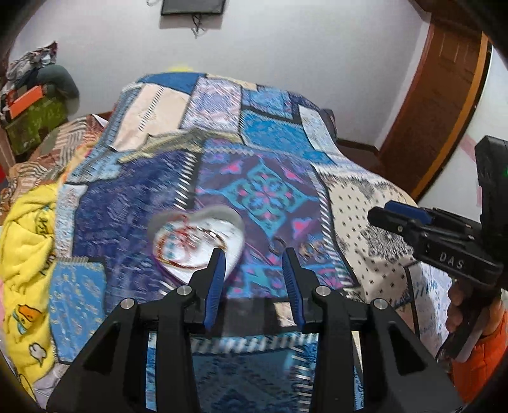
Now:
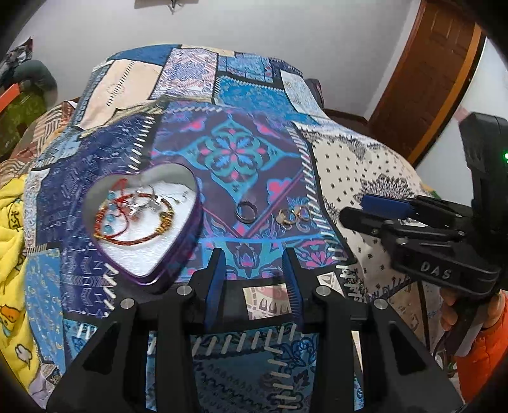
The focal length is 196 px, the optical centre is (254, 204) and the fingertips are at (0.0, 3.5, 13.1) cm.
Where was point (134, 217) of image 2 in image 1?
[194, 247]
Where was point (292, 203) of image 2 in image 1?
[311, 239]
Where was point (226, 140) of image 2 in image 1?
[260, 184]
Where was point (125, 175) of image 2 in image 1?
[184, 212]
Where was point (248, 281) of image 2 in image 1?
[278, 298]
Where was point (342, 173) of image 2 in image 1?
[352, 213]
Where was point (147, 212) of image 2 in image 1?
[203, 243]
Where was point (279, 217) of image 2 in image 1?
[301, 250]
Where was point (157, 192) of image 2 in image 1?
[210, 227]
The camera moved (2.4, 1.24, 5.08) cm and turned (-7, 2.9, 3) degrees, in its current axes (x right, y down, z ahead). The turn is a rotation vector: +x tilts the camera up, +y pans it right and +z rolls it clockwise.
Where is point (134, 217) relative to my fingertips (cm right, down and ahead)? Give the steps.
Match in image 1: (194, 247)
Lens distortion: too large to triangulate
Estimated depth ≈ 12.4 cm
Right of the camera ≈ -8.8 cm
Down from the camera ≈ 0.9 cm
From the fingertips = (right, down, depth) - fingertips = (-8.8, 0.9, 12.4) - (0.0, 3.5, 13.1) = (-8.8, -2.6, -0.7) cm
Would closing now pinch that exact spot? no
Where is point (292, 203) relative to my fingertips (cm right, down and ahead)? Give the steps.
Match in image 1: (311, 239)
Lens distortion: small
With the camera's turn undone = (311, 239) rotated by (7, -2.9, -3) degrees = (301, 212)
Parallax in x = 301 - 292 = 9 px, too small to triangulate
Estimated depth ≈ 20.4 cm
Right of the camera = (x - centre x) × depth / focal length = (292 - 254) × 20.4 / 196 = 4.0 cm
Down from the camera = (y - centre y) × depth / focal length = (203 - 204) × 20.4 / 196 = -0.1 cm
From the fingertips = (right, down, depth) - fingertips = (4.0, -0.1, 20.4) - (0.0, 3.5, 13.1) = (4.0, -3.6, 7.3) cm
Would closing now pinch that exact spot? no
